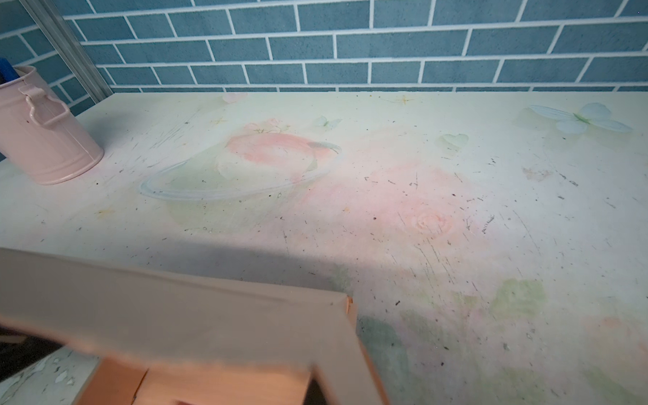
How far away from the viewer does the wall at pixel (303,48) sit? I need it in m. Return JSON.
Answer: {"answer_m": 0.474}
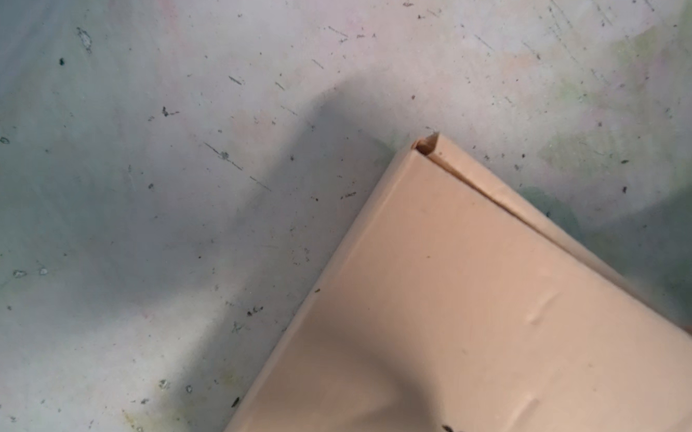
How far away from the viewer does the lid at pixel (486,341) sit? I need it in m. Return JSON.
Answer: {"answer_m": 0.101}
